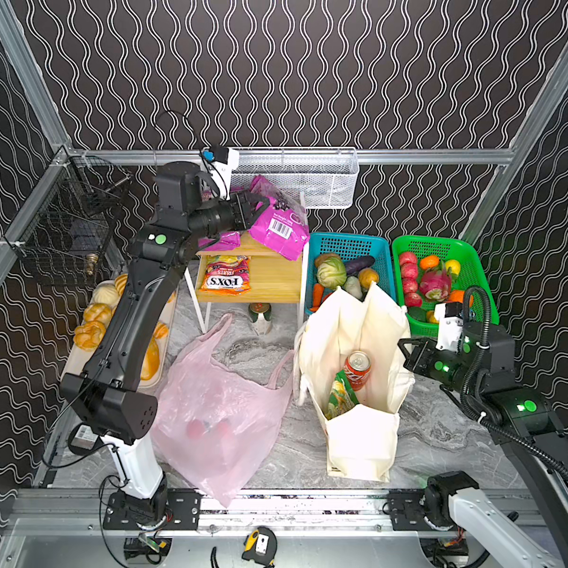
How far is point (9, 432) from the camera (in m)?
0.763
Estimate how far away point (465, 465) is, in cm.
82.1
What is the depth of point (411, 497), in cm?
77.2
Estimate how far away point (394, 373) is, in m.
0.707
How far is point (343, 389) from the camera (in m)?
0.840
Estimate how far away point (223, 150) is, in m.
0.610
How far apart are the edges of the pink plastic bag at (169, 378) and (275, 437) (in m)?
0.299
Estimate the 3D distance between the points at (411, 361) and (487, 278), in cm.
62.4
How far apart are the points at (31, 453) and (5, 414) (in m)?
0.149
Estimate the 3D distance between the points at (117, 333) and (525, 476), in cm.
60.8
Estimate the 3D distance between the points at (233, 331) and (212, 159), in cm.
56.0
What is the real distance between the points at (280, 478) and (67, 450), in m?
0.505
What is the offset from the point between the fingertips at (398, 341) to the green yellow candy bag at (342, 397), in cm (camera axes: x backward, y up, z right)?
-9.4, -14.3, -9.5
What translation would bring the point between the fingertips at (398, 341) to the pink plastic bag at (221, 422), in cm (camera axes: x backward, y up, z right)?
-15.3, -22.1, -38.6
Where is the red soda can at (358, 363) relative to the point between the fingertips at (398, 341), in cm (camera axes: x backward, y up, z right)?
-13.2, -7.1, -5.0
